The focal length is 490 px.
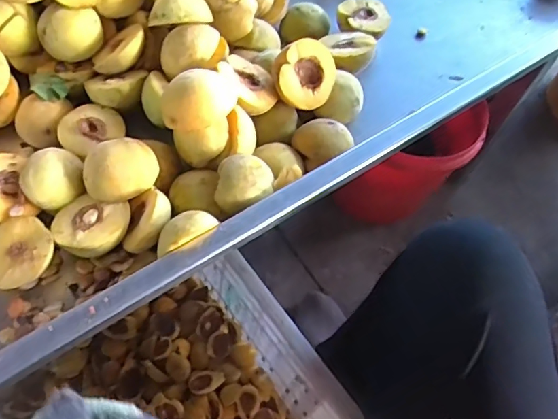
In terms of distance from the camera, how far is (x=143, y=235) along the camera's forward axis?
0.42 meters

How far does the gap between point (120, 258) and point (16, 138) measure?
19.3cm

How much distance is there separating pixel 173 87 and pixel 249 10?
0.547 feet

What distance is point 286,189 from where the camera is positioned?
44.7 cm

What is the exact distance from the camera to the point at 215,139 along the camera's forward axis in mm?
463

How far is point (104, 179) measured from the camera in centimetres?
43.1

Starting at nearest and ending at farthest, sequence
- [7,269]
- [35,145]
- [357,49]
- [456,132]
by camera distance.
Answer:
[7,269], [35,145], [357,49], [456,132]

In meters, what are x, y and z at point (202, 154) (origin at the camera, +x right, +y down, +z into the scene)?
(-0.074, -0.052, 0.468)

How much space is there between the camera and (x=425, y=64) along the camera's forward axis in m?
0.65

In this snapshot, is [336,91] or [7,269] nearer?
[7,269]

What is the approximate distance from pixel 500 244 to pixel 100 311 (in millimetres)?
327

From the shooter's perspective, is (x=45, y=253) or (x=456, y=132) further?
(x=456, y=132)

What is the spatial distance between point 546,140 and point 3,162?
118.1 cm

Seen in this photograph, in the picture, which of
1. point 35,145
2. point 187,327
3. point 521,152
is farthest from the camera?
point 521,152

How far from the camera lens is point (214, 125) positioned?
457 millimetres

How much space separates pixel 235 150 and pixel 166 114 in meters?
0.07

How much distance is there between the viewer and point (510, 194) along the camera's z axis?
1.19 meters

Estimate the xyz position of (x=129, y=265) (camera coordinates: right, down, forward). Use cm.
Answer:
(-13.3, 5.0, 43.2)

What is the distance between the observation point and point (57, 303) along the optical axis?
423 millimetres

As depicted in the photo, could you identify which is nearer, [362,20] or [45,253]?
[45,253]

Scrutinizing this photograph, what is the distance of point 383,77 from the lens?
655mm

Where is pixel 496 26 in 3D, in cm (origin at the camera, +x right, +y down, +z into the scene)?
(29.4, -24.9, 69.0)

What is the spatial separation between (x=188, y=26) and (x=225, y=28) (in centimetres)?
5.8
